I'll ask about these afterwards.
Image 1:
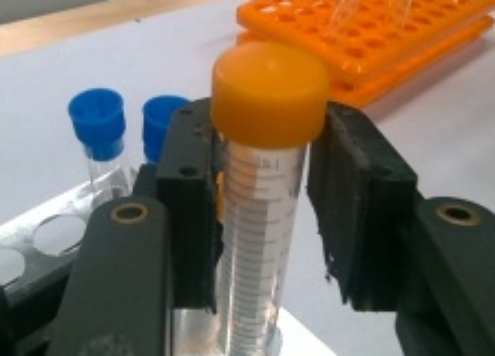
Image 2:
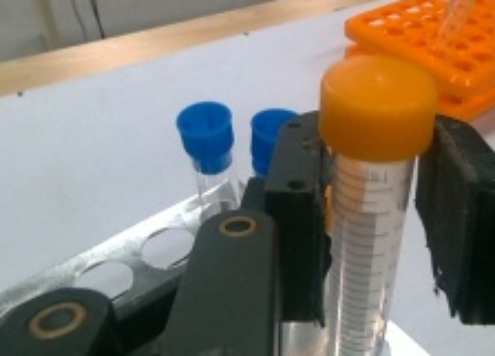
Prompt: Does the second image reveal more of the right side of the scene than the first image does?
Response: No

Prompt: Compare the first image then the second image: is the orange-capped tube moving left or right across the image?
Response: Right

